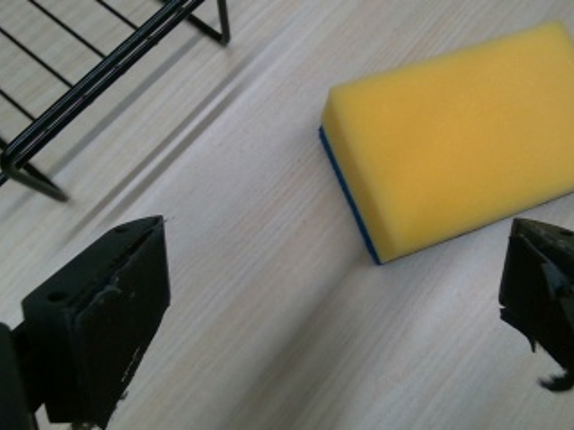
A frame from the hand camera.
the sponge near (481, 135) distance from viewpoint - 14.5 centimetres.
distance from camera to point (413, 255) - 16.6 centimetres.
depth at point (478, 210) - 13.8 centimetres.
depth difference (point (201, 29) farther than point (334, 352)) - 4.1 centimetres.
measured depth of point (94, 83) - 13.9 centimetres.
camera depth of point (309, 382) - 15.2 centimetres.
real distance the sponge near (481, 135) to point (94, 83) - 14.3 centimetres.
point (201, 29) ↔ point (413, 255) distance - 15.1 centimetres.
